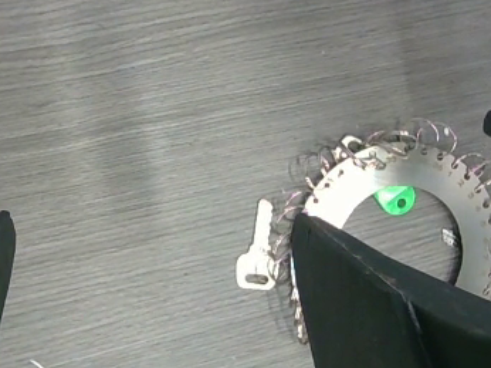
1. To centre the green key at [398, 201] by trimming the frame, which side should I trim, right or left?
Left.
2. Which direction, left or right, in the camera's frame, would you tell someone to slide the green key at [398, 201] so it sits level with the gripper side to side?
Left.
